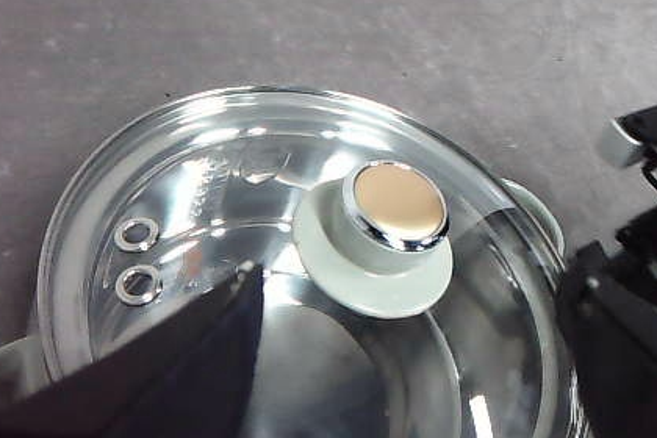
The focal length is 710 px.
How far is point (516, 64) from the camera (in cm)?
77.9
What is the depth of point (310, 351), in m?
0.410
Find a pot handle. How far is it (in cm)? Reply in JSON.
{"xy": [7, 374], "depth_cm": 25.8}
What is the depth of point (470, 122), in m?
0.672
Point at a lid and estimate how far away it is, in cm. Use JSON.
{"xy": [438, 407], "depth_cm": 39.5}
